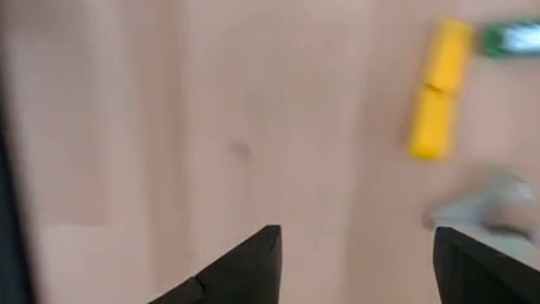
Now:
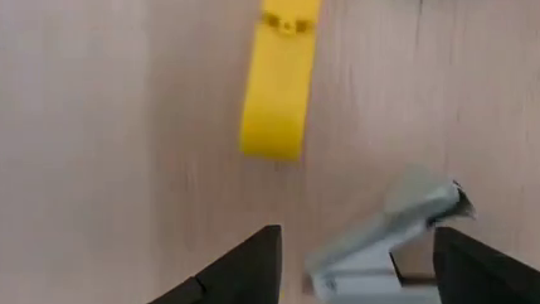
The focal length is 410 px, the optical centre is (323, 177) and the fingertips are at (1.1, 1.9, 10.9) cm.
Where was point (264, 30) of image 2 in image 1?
[430, 94]
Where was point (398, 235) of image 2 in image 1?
[485, 202]
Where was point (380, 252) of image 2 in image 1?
[474, 211]
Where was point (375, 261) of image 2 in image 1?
[471, 216]
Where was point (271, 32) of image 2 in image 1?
[436, 97]
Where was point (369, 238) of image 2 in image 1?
[469, 203]
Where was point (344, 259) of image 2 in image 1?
[453, 213]
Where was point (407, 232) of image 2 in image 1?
[490, 202]
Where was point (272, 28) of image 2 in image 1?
[437, 95]
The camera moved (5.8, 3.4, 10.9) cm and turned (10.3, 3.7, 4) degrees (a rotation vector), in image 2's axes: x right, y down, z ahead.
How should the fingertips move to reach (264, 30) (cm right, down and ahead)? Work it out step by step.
In image 1: (430, 94)
Lens distortion: small
Without the rotation = (430, 94) rotated by (-10.3, -3.7, -4) degrees = (397, 163)
Parallax in x = 397 - 264 = 133 px
Pixels from centre = 397 - 323 = 74 px
Depth = (focal length × move right - pixels from centre × move ahead) / parallax = (410 × 5.8 - 74 × 10.9) / 133 = (2378 - 806.6) / 133 = 1571.4 / 133 = 11.8 cm
Right of the camera = (x - centre x) × depth / focal length = (264 - 323) × 11.8 / 410 = -1.7 cm
Down from the camera = (y - centre y) × depth / focal length = (30 - 177) × 11.8 / 410 = -4.2 cm
Offset = (right, down, depth) - fingertips = (-1.7, -4.2, 11.8) - (1.1, 1.9, 10.9) = (-2.8, -6.1, 0.9) cm
Between the fingers? no
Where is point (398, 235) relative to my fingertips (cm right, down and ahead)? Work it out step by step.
In image 1: (485, 202)
Lens distortion: small
Without the rotation = (485, 202) rotated by (-10.3, -3.7, -4) degrees = (463, 265)
Parallax in x = 463 - 398 = 65 px
Pixels from centre = 463 - 323 = 140 px
Depth = (focal length × move right - pixels from centre × move ahead) / parallax = (410 × 5.8 - 140 × 10.9) / 65 = (2378 - 1526) / 65 = 852 / 65 = 13.1 cm
Right of the camera = (x - centre x) × depth / focal length = (398 - 323) × 13.1 / 410 = 2.4 cm
Down from the camera = (y - centre y) × depth / focal length = (235 - 177) × 13.1 / 410 = 1.9 cm
Offset = (right, down, depth) - fingertips = (2.4, 1.9, 13.1) - (1.1, 1.9, 10.9) = (1.3, 0.0, 2.2) cm
Between the fingers? no
